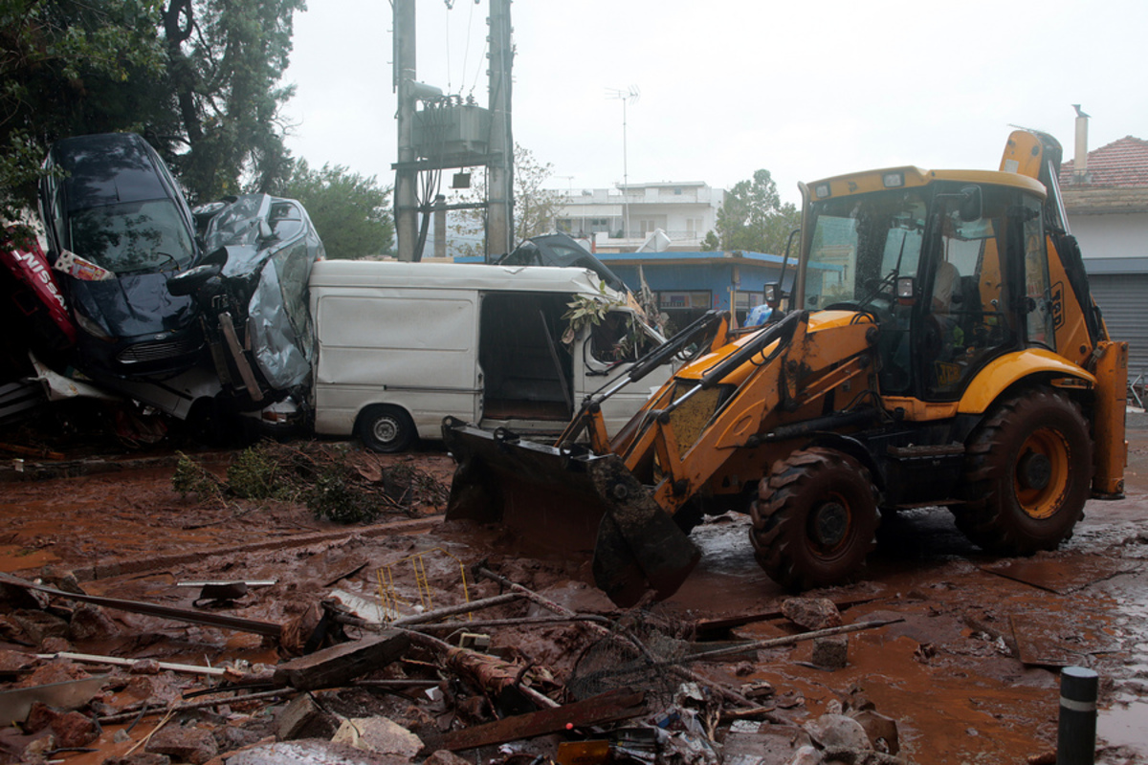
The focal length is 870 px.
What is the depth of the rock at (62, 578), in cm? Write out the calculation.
Edges: (40, 578), (83, 589)
Actual size ≈ 26.8 cm
Apparent size = √((83 − 40)² + (589 − 578)²) = 44 px
Depth = focal length × actual size / apparent size = 870 × 26.8 / 44 = 529.9 cm
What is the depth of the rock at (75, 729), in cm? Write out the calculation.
Edges: (50, 727), (99, 727)
Actual size ≈ 19.8 cm
Apparent size = 99 − 50 = 49 px
Depth = focal length × actual size / apparent size = 870 × 19.8 / 49 = 351.6 cm
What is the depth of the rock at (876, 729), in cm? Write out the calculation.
Edges: (857, 710), (895, 754)
Actual size ≈ 23.0 cm
Apparent size = √((895 − 857)² + (754 − 710)²) = 58 px
Depth = focal length × actual size / apparent size = 870 × 23.0 / 58 = 345.0 cm
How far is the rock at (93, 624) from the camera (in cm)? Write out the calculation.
Edges: (69, 629), (117, 629)
Actual size ≈ 26.9 cm
Apparent size = 117 − 69 = 48 px
Depth = focal length × actual size / apparent size = 870 × 26.9 / 48 = 487.6 cm
